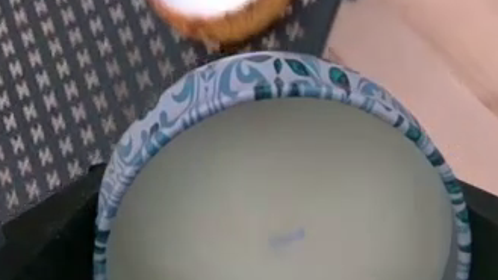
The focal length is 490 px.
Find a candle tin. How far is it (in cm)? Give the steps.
Pixel: (282, 230)
Edge pixels: (97, 212), (466, 212)
Apparent size = 466 − 97 = 369 px
Real size ≈ 6.0 cm
Depth = focal length × real size / apparent size = 490 × 6.0 / 369 = 8.0 cm
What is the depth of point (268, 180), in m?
0.079
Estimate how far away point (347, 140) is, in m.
0.076
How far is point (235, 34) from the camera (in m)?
0.188
